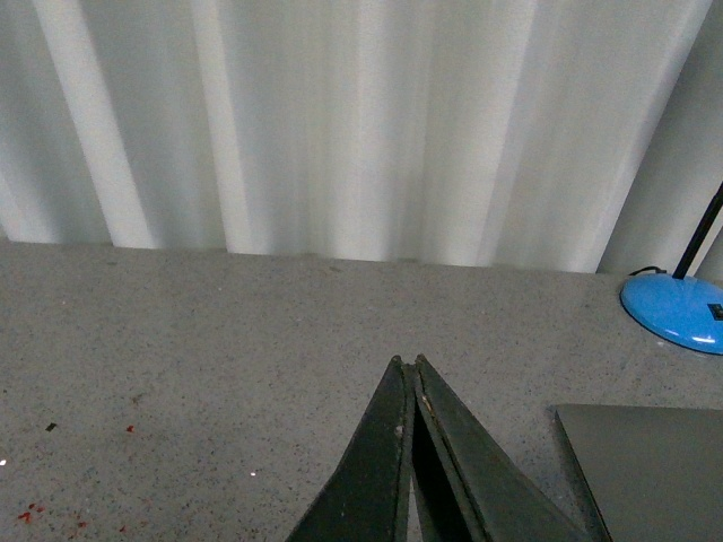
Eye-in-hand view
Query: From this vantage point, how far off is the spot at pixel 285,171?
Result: From the viewpoint of this photo, the spot at pixel 285,171 is 21.7 in away.
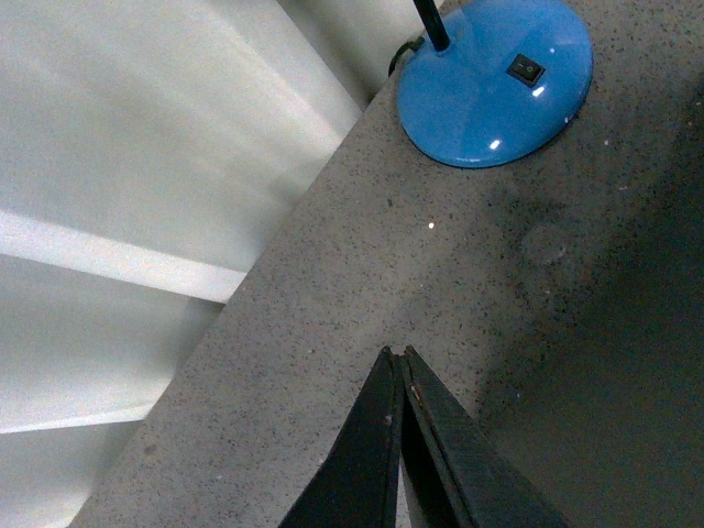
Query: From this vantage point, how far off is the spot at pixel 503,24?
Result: From the viewpoint of this photo, the spot at pixel 503,24 is 12.1 in away.
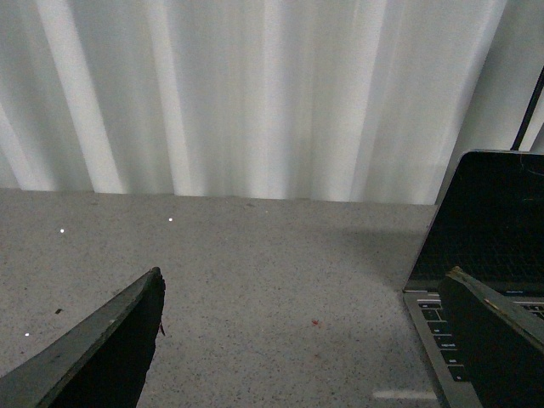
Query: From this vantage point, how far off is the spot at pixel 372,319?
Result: From the viewpoint of this photo, the spot at pixel 372,319 is 15.8 in away.
